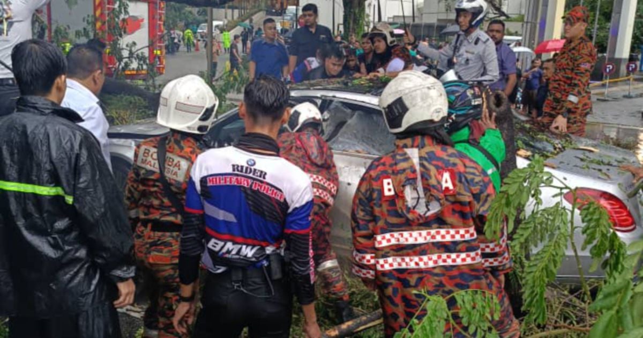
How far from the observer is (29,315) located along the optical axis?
2.45 meters

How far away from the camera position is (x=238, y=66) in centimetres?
929

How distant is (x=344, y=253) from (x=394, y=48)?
3.90 meters

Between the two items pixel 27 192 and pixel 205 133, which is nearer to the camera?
pixel 27 192

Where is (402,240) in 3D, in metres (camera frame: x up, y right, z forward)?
(-0.28, 0.32, 2.41)

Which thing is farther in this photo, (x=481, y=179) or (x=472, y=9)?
(x=472, y=9)

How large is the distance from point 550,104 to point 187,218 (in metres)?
5.09

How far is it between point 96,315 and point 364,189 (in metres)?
1.22

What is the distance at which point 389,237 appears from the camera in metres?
2.42

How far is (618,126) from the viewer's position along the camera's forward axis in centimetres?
1341

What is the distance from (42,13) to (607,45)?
2252 centimetres

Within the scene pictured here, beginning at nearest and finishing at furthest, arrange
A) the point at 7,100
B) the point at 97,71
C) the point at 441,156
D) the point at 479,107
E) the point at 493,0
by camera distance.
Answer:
1. the point at 441,156
2. the point at 479,107
3. the point at 97,71
4. the point at 7,100
5. the point at 493,0

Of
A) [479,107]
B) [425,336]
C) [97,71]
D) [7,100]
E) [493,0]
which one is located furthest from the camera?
[493,0]

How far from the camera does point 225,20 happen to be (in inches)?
569

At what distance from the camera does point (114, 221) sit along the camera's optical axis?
2443mm

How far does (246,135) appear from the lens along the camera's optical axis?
2.44 metres

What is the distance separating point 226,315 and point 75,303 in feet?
1.98

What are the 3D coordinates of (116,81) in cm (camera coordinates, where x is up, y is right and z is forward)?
(113, -265, 777)

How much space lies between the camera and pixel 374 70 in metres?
7.86

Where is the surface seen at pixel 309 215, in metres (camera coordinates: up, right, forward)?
(-0.19, -0.05, 2.45)

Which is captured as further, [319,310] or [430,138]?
[319,310]

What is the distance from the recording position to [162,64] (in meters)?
9.98

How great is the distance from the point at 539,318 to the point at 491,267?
0.38 metres
